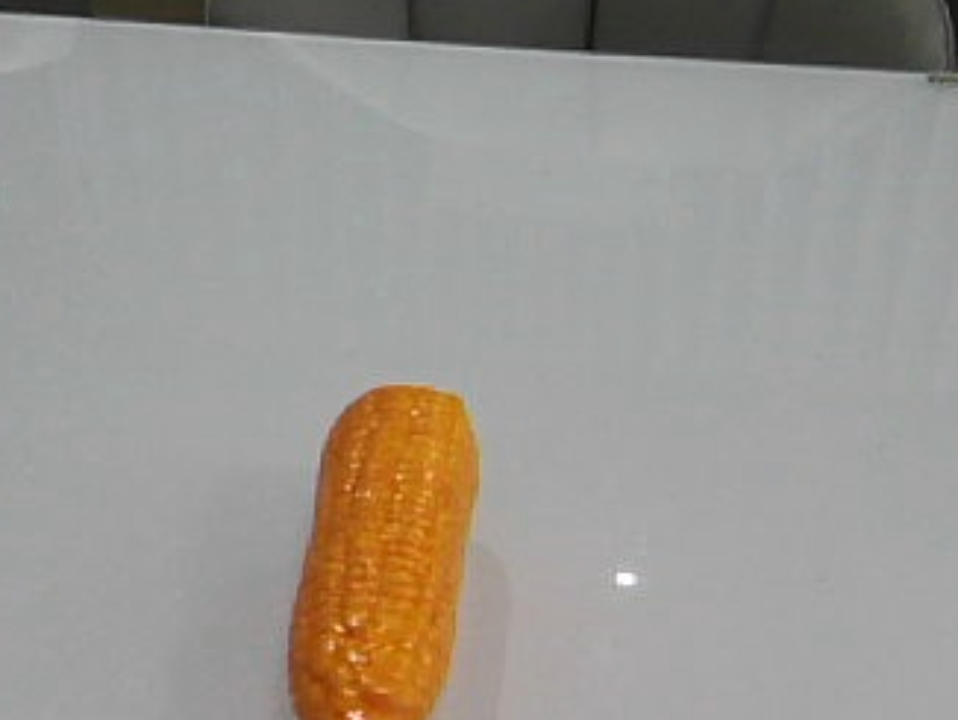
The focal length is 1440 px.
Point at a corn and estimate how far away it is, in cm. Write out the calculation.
Position in the image: (383, 583)
Opposite edges: (306, 563), (460, 586)
Size in pixels = √((460 - 306)² + (586 - 563)²) = 156 px
True size ≈ 3.8 cm
Distance from the camera = focal length · true size / size in pixels = 1440 · 3.8 / 156 = 35.1 cm
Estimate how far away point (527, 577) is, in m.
0.41
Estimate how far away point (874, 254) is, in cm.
62.4
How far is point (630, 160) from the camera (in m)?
0.71
